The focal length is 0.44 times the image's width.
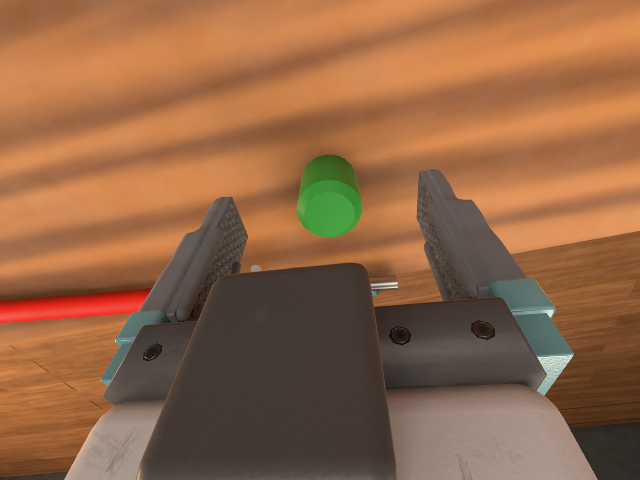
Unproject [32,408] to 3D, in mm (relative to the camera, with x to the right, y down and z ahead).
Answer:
(-2217, 1299, 2273)

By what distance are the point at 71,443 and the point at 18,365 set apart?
1.28 meters

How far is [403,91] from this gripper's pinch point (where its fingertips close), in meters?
0.09

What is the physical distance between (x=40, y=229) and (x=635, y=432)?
3506 mm

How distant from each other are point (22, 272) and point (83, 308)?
0.07 m

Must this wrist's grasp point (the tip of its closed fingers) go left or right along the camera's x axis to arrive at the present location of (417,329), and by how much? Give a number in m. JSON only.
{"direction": "right", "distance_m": 0.019}

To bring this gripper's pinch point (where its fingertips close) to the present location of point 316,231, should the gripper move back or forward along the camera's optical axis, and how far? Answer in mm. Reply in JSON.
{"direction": "forward", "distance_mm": 24}

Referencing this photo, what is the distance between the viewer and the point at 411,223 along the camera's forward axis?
0.762 ft

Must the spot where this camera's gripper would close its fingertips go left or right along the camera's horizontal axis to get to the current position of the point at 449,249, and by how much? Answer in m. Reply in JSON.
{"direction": "right", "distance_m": 0.041}

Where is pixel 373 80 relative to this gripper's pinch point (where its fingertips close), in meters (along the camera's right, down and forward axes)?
(0.029, -0.077, 0.017)

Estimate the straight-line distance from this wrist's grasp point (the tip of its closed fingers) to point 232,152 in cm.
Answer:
8.8

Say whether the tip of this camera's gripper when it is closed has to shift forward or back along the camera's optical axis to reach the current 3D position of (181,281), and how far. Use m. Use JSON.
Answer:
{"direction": "back", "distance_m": 0.049}

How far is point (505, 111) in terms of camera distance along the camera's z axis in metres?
0.18

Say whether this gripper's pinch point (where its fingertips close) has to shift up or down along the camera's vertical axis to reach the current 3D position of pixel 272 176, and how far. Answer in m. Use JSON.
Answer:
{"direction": "up", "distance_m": 0.028}

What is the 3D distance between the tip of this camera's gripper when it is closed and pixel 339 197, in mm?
15

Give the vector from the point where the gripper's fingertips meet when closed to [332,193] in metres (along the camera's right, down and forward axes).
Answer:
(0.004, -0.008, 0.009)

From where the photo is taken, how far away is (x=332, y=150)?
0.655 ft

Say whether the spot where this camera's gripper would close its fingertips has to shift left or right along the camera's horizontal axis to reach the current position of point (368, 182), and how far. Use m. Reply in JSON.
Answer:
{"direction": "right", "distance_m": 0.032}

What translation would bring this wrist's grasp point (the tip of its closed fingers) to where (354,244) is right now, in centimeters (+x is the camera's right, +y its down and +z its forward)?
(2.6, 2.2, 8.8)

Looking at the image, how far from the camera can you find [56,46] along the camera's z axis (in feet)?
0.55
